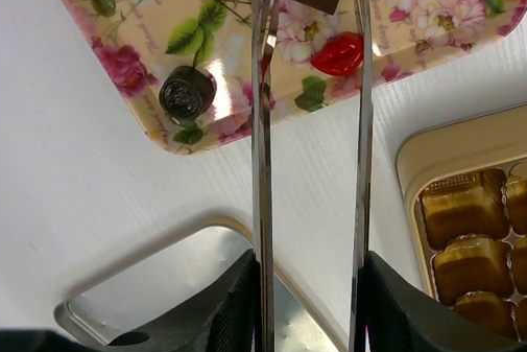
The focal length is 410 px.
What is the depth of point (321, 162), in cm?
25.5
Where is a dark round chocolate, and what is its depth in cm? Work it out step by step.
Position in the image: (187, 93)
Edge pixels: (177, 118), (197, 69)
Size in pixels = sqrt((197 - 177)^2 + (118 - 69)^2) = 53 px
True size: about 2.9 cm
Distance from the camera = focal length * true size / size in pixels = 410 * 2.9 / 53 = 22.4 cm
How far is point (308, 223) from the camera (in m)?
0.28
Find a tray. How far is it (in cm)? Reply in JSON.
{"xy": [152, 17], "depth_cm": 21.3}
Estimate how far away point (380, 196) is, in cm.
26.6
